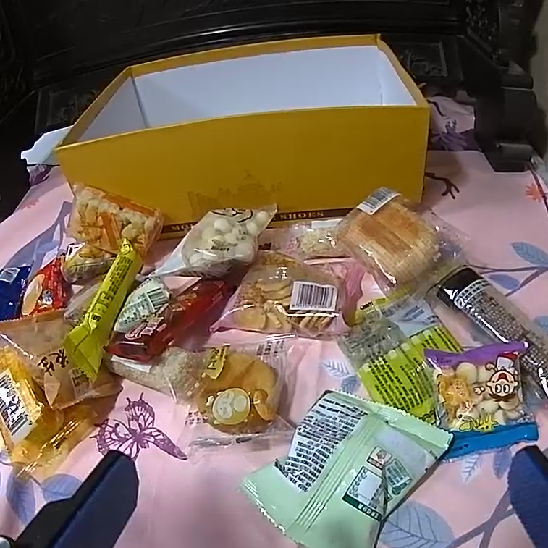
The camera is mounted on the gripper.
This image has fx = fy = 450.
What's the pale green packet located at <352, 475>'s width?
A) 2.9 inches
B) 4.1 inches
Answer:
A
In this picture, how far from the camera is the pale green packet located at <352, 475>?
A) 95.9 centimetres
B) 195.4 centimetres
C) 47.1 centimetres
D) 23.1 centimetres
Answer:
D
